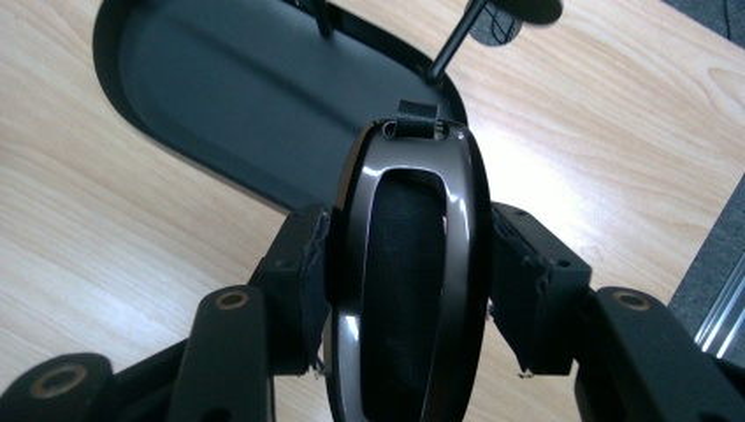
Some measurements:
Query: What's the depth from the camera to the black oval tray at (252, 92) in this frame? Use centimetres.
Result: I'd say 31.4 cm.
